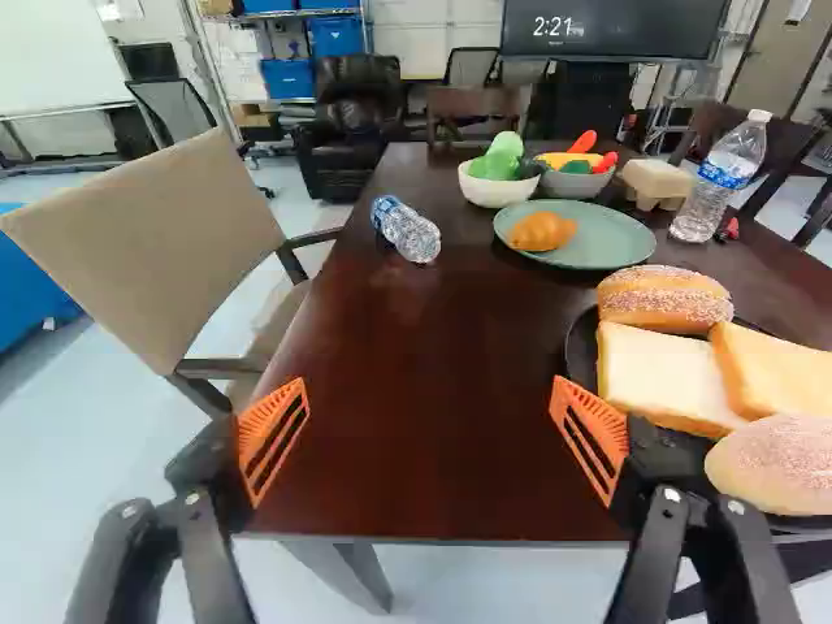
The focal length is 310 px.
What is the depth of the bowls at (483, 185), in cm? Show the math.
Real size ≈ 13.8 cm
Opposite edges: (459, 180), (529, 195)
Apparent size = √((529 − 459)² + (195 − 180)²) = 72 px
Depth = focal length × real size ÷ apparent size = 310 × 13.8 ÷ 72 = 59.4 cm
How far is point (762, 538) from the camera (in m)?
0.09
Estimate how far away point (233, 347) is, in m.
1.32
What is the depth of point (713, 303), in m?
0.30
